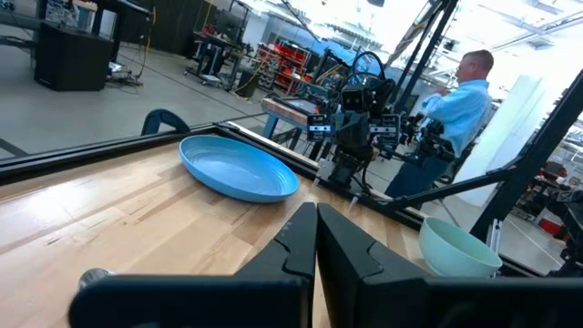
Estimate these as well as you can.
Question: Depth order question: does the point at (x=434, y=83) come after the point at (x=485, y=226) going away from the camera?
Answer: yes

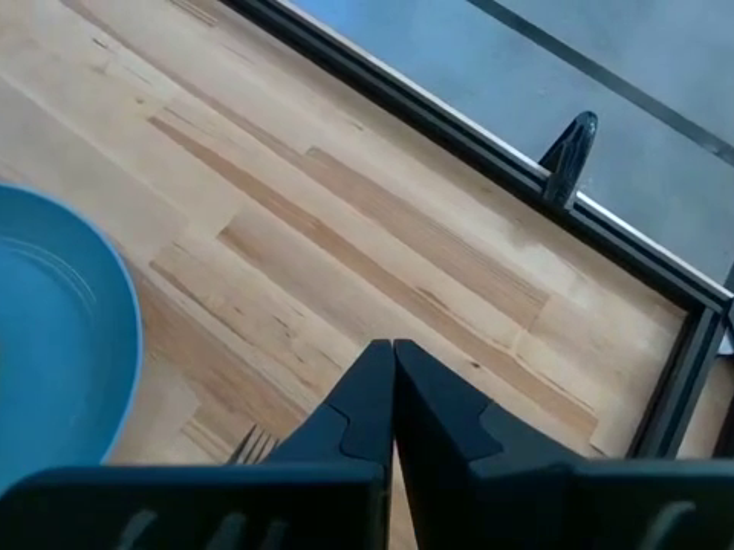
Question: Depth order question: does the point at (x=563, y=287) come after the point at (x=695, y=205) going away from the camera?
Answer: no

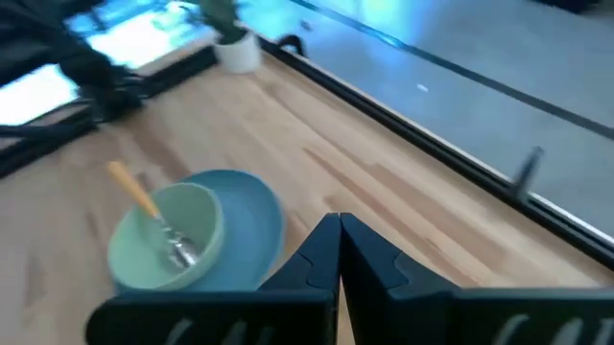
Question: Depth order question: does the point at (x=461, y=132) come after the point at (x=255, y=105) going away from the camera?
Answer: yes

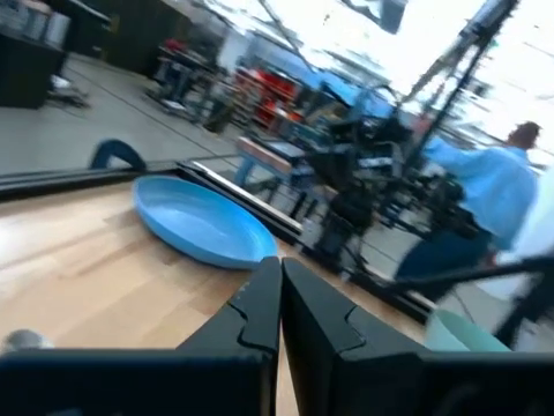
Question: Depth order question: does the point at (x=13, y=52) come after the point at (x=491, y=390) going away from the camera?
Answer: yes

